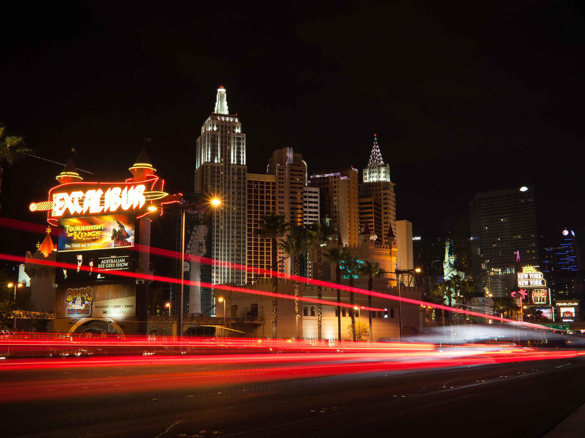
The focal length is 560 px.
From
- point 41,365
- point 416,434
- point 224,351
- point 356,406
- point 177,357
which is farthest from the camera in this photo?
point 224,351

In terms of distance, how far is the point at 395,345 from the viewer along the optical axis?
4981 centimetres

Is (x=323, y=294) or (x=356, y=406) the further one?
(x=323, y=294)

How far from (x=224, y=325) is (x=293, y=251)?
14.1 meters

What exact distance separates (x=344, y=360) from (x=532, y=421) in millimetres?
23051

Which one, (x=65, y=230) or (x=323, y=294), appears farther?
(x=323, y=294)

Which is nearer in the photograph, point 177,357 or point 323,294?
point 177,357

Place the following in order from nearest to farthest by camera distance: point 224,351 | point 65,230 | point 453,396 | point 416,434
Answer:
1. point 416,434
2. point 453,396
3. point 224,351
4. point 65,230

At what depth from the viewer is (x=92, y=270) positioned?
56.4 metres

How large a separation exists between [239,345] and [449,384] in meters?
22.8

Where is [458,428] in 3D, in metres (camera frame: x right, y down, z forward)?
(3.19, 4.05, 10.75)

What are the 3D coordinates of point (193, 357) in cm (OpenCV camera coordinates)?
(-540, 757, 3021)

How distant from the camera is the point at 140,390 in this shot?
15382mm

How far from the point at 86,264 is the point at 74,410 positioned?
4862cm

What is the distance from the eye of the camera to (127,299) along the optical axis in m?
55.8

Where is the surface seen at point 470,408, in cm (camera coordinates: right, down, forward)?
(430, 459, 1349)

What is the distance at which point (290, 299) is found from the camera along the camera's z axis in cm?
7406

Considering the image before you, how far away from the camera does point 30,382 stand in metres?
16.9

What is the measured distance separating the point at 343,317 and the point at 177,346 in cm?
4557

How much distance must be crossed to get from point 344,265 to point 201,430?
65.8m

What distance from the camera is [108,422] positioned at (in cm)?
1045

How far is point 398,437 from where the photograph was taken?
9776 millimetres

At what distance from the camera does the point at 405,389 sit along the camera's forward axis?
57.5 feet
